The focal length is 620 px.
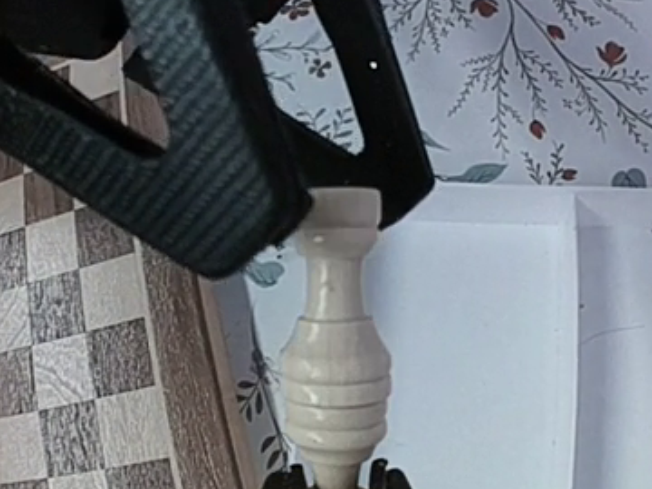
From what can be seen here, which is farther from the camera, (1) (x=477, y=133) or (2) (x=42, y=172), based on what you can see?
(1) (x=477, y=133)

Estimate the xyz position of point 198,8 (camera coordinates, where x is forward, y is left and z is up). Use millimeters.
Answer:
(61, 14, 25)

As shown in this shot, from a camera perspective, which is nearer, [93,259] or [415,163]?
[415,163]

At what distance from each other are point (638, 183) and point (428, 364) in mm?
130

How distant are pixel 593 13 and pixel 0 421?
363 millimetres

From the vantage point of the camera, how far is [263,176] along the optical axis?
6.5 cm

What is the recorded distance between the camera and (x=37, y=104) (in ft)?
0.232

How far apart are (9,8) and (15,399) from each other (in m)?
0.208

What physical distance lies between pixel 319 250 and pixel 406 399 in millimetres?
180

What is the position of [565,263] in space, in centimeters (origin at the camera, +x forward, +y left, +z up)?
(25.6, -10.4, -1.0)

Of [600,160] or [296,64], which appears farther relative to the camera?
[296,64]

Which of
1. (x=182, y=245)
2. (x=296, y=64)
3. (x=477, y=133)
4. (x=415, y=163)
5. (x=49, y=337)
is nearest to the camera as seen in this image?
(x=182, y=245)

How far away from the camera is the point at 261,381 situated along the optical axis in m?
0.265

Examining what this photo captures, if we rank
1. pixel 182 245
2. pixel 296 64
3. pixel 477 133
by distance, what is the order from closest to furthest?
pixel 182 245 < pixel 477 133 < pixel 296 64

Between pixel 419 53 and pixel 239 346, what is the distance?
0.172 m

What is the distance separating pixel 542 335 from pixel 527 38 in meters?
0.155

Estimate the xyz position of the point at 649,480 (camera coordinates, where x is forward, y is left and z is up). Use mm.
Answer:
(220, -132, -101)

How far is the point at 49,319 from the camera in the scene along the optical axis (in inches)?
10.39

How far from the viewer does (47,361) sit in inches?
10.11

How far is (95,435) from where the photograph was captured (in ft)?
0.795

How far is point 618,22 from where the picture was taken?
293mm

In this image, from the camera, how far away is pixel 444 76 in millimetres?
300

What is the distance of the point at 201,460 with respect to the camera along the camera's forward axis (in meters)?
0.233
